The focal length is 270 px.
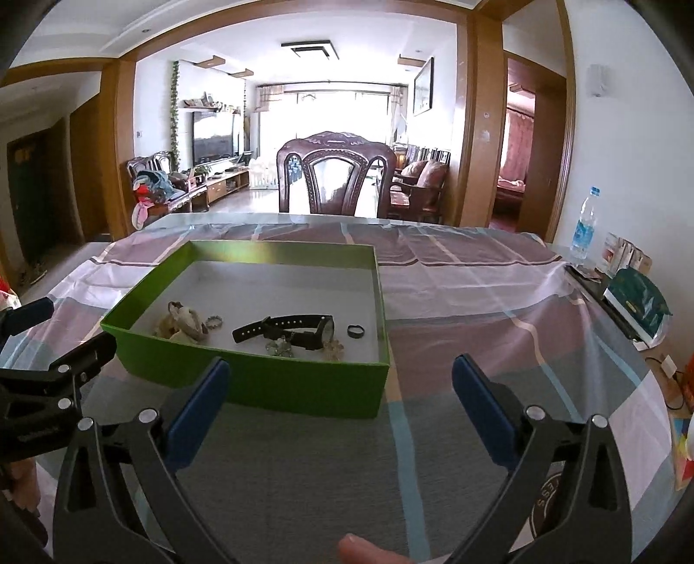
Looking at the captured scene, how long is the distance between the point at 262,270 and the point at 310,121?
5523 mm

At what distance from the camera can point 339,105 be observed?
4.61 metres

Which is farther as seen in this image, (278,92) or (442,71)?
(278,92)

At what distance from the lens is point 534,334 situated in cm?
30.1

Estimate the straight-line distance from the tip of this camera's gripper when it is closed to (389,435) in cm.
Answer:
11.9

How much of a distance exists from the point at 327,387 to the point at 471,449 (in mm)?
138

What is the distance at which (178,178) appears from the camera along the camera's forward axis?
2727 millimetres

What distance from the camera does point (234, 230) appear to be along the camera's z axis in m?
0.58

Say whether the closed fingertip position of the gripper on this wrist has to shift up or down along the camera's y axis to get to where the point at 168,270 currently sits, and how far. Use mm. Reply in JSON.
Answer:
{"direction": "up", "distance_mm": 53}

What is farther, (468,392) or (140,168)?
(140,168)

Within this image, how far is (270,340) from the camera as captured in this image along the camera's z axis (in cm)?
28.7

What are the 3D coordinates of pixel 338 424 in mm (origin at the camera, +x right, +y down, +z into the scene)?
(-3, 121, 204)

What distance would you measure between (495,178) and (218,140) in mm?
4393

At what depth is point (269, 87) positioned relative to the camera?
4.51 meters

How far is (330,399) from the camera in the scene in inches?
7.69

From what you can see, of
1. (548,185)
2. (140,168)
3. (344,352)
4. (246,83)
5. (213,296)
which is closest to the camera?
(344,352)

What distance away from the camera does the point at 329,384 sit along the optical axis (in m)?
0.18

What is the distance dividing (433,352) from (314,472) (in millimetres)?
184

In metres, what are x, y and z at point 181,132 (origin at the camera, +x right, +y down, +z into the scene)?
(-2.384, -2.212, 2.964)

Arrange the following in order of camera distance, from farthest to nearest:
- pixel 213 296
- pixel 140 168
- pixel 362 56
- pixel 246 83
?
pixel 246 83 > pixel 362 56 > pixel 140 168 > pixel 213 296

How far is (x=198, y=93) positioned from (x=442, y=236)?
4534 millimetres

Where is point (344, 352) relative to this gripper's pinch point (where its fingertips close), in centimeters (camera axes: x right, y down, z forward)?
(0.1, 3.8, 14.8)

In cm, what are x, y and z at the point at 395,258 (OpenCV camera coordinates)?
(9.7, -4.4, 48.8)

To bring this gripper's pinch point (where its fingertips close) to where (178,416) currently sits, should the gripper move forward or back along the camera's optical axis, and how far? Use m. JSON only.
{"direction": "back", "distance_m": 0.067}

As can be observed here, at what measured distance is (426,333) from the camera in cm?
31.0

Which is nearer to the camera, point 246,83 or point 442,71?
point 442,71

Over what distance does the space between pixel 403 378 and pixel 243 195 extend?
4526mm
